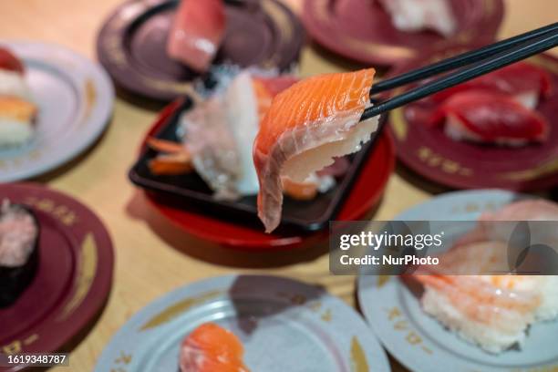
<question>From the camera, how far is the red tuna slice near column 490, row 119, in centimetres?</question>
<answer>roughly 61.9cm</answer>
<question>Is the breadth of the red tuna slice near column 490, row 119 smaller than 1cm?</question>
<answer>nope</answer>
<question>How long does the red tuna slice near column 490, row 119 measure from end to end, in centimetres?</question>
<answer>roughly 7.3cm</answer>
